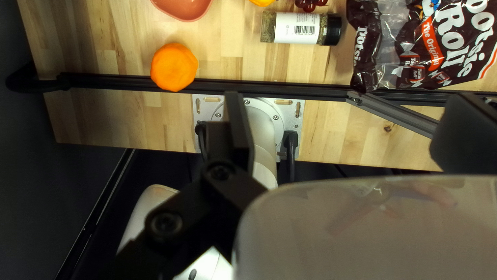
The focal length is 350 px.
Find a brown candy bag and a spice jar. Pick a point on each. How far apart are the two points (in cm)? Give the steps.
Brown candy bag: pixel (429, 26), depth ≈ 44.6 cm
Spice jar: pixel (289, 28), depth ≈ 47.3 cm
Gap in the image plane ≈ 17.2 cm
Depth gap = 47.3 - 44.6 = 2.7 cm
Total distance = √(gap in the image plane² + depth gap²) = √(17.2² + 2.7²) = 17.4 cm
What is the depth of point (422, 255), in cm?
6.2
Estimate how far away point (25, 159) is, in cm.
65.2
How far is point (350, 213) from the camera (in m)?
0.071
